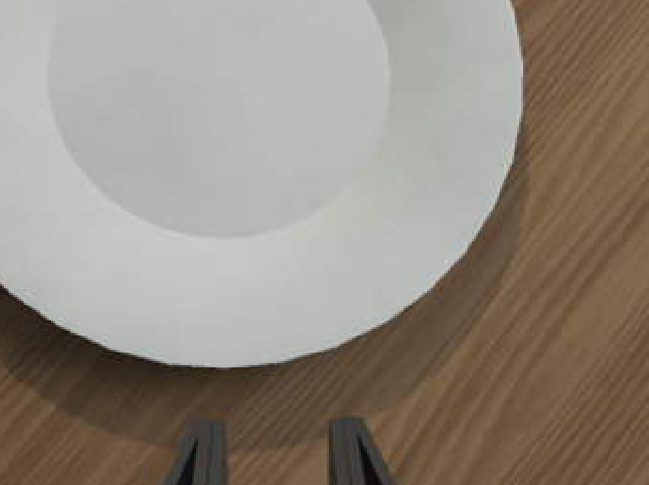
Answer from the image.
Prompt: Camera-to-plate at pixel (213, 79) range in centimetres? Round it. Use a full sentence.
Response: The camera sees the plate at pixel (213, 79) at a depth of 38 cm.

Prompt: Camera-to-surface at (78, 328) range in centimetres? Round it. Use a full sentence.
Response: The camera sees the surface at (78, 328) at a depth of 34 cm.

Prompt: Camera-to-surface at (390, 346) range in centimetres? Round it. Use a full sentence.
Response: The camera sees the surface at (390, 346) at a depth of 37 cm.

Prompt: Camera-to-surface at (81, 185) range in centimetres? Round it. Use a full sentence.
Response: The camera sees the surface at (81, 185) at a depth of 36 cm.

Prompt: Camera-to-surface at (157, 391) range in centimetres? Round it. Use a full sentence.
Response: The camera sees the surface at (157, 391) at a depth of 35 cm.

